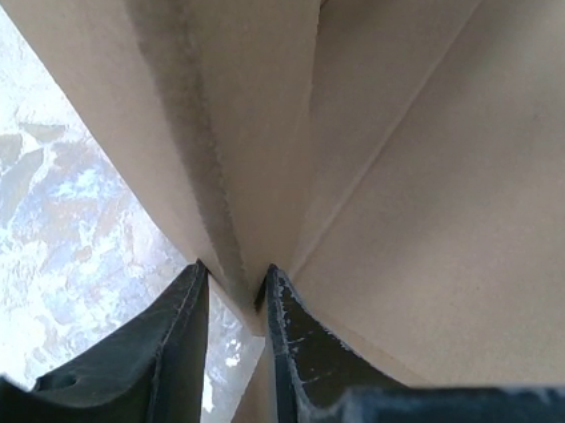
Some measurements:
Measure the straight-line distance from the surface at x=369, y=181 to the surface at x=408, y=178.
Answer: 1.6cm
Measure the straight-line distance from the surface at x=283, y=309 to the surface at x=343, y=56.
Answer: 15.7cm
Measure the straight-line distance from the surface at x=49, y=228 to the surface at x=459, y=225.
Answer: 16.8cm
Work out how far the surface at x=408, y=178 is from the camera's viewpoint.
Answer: 21.3cm
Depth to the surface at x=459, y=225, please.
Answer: 20.5cm
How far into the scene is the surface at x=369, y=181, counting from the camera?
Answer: 21.4cm
